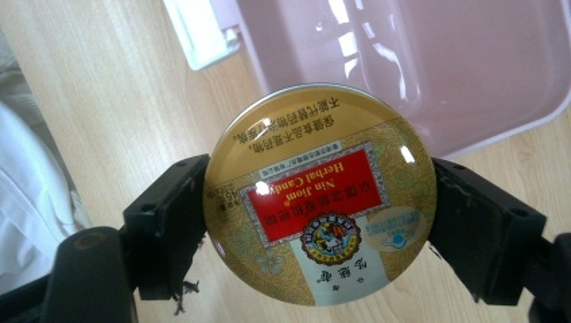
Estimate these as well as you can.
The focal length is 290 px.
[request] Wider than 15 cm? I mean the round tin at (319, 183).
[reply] Nope.
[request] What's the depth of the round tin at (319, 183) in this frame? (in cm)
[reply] It's about 8 cm away.
